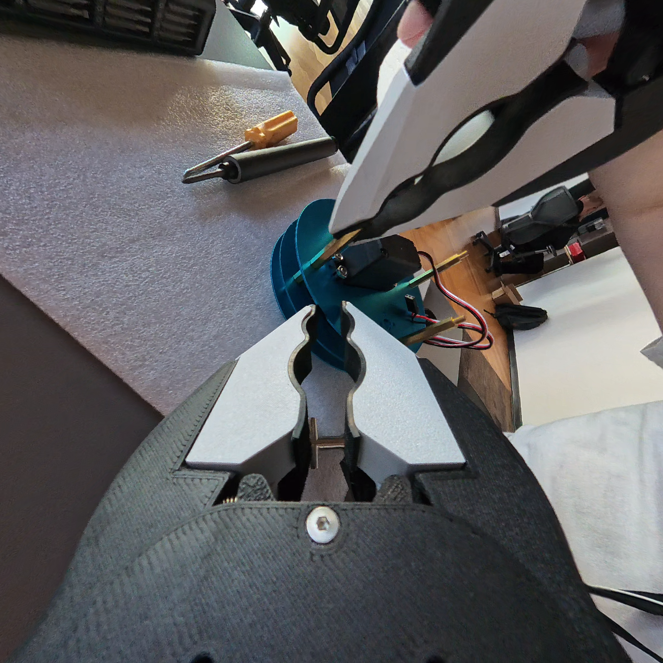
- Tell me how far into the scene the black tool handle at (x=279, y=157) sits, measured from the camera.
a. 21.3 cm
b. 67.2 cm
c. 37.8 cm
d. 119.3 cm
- a.
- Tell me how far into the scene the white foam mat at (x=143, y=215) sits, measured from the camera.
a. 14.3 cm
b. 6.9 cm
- a.
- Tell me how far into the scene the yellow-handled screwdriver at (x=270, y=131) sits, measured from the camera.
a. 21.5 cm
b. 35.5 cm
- a.
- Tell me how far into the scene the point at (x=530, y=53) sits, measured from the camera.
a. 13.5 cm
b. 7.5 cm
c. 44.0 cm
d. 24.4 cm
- b.
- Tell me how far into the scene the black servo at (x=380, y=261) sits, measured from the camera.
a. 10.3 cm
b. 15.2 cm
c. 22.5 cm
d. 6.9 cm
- b.
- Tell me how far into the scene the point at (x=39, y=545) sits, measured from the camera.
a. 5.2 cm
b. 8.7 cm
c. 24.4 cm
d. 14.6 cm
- b.
